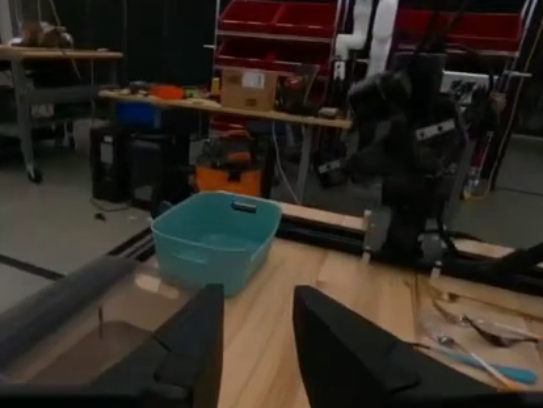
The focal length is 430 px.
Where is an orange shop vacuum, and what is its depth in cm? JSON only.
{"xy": [228, 164], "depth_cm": 278.5}
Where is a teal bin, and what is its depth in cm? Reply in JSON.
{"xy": [214, 231], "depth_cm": 70.2}
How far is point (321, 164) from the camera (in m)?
0.562
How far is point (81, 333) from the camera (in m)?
0.470
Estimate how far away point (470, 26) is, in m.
3.566
